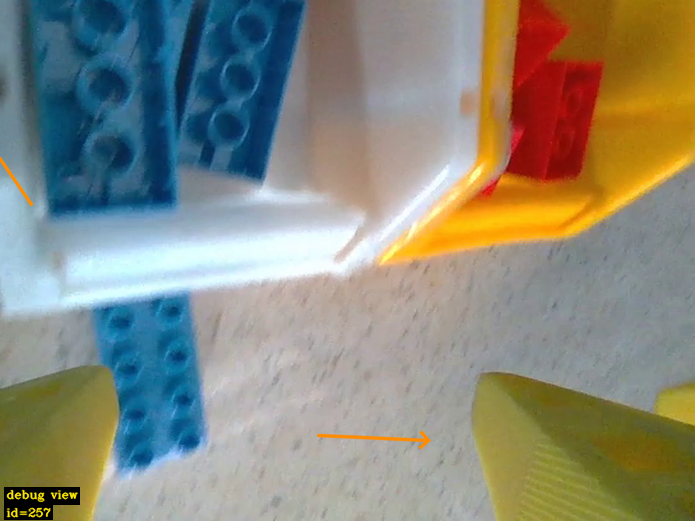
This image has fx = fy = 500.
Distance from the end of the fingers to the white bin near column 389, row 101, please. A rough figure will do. 96 millimetres
